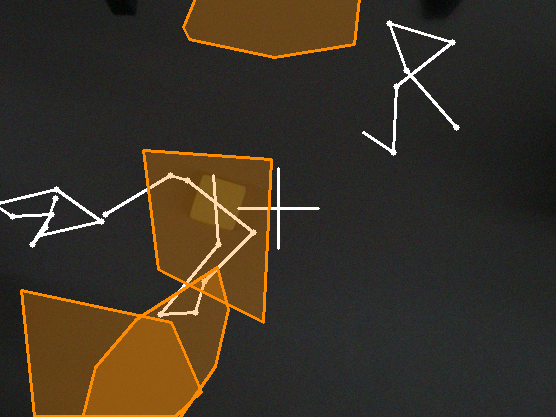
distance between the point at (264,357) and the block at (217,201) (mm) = 191
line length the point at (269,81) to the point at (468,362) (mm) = 414
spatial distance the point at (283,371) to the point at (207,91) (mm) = 341
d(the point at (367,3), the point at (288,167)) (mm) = 239
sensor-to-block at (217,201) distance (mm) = 519
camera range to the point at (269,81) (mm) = 584
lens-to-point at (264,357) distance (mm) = 564
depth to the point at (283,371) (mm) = 567
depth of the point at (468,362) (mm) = 603
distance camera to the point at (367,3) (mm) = 611
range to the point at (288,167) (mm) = 582
